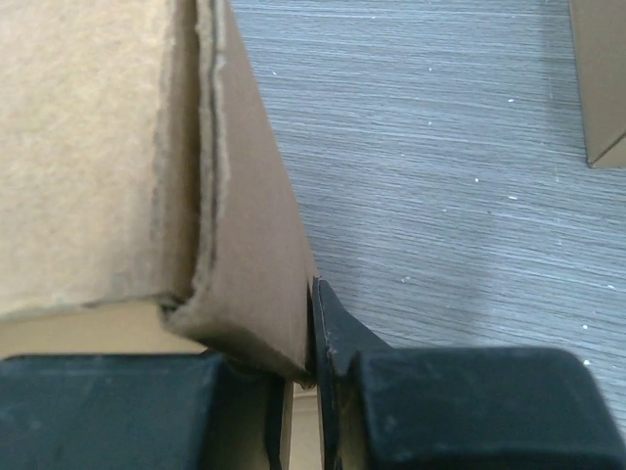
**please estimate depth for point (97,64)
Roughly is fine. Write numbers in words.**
Six centimetres

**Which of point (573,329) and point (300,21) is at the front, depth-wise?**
Point (573,329)

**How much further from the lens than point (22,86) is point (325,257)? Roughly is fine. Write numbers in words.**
Sixteen centimetres

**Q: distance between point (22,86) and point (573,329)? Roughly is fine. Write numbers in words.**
Twenty-three centimetres

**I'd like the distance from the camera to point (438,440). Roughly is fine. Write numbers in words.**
Three centimetres

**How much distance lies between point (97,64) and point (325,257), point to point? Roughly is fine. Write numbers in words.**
Seventeen centimetres

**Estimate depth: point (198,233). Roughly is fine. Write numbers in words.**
Six centimetres

